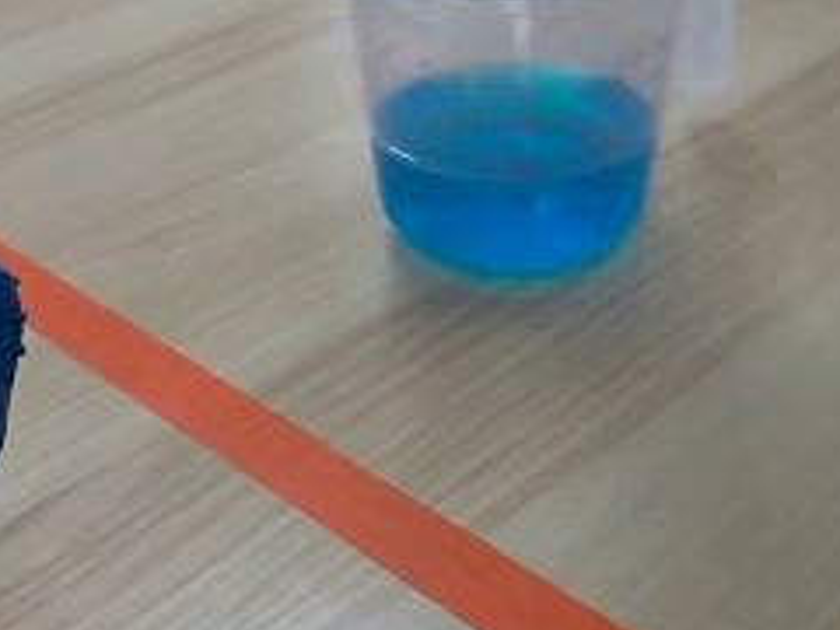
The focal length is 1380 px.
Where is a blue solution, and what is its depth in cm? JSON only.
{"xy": [512, 166], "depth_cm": 34.9}
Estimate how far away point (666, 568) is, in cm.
28.0
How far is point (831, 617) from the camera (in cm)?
26.7
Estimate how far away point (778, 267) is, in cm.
37.7
